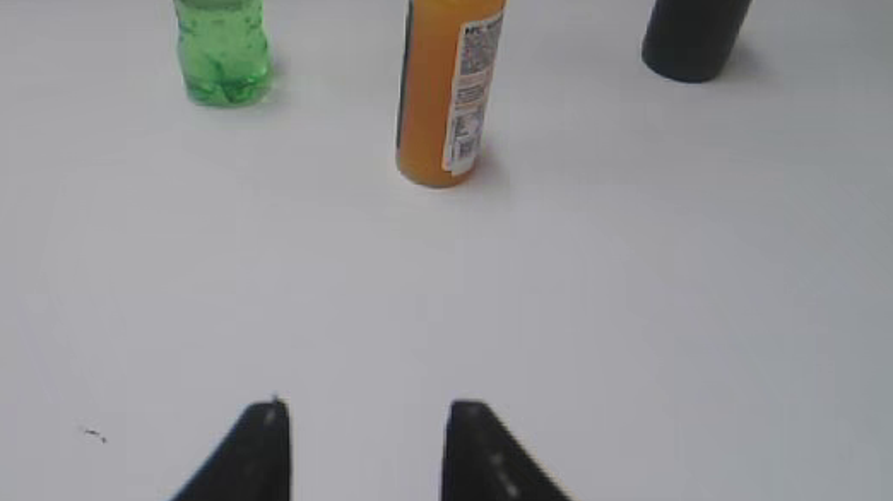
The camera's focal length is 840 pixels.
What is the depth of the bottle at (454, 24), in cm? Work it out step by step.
Physical span ≈ 5.0 cm
Edge pixels: (408, 16), (500, 32)
Apparent span = √((500 − 408)² + (32 − 16)²) = 93 px
Depth = focal length × physical span ÷ apparent span = 840 × 5.0 ÷ 93 = 45.2 cm
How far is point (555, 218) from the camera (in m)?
0.510
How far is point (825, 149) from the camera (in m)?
0.571
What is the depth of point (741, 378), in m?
0.430
